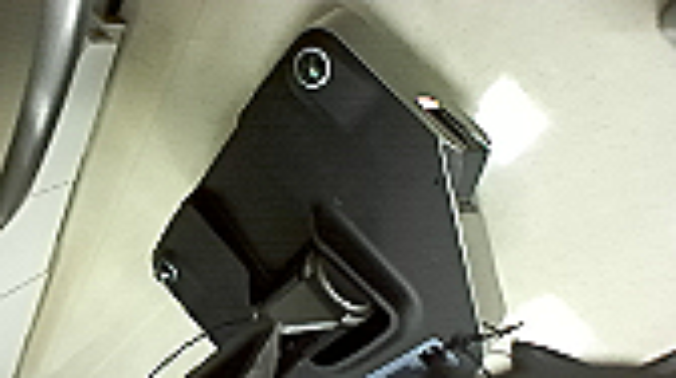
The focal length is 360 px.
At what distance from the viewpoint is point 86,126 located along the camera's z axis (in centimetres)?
96.0

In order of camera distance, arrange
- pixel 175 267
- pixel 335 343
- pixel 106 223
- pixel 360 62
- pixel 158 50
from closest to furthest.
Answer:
pixel 360 62 < pixel 335 343 < pixel 175 267 < pixel 158 50 < pixel 106 223

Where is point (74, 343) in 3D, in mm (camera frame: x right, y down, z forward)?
(-1124, 667, 1552)

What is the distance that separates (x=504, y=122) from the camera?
2.322 ft

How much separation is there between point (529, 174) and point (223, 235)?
2.002 ft

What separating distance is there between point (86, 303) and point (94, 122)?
0.78 meters

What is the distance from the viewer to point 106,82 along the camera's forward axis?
0.92 m

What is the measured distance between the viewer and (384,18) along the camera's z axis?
0.70 metres

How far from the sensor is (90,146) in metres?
1.09

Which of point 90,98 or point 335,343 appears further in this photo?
point 90,98

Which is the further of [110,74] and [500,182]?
[110,74]

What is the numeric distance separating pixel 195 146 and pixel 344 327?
0.67 meters

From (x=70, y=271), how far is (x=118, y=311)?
0.776ft

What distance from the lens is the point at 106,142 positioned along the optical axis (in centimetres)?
106.5

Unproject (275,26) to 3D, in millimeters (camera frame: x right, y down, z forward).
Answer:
(-134, -353, 788)

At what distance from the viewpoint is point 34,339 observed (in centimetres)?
165.2

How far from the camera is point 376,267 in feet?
1.77

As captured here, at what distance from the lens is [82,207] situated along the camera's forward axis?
3.954ft

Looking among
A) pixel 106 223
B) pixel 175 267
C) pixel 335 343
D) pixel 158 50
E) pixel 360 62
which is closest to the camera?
pixel 360 62

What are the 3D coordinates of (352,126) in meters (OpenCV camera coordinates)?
(0.020, -0.085, 0.500)

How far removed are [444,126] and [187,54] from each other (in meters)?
0.69

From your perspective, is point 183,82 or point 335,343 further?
point 183,82

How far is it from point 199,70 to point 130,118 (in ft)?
0.92
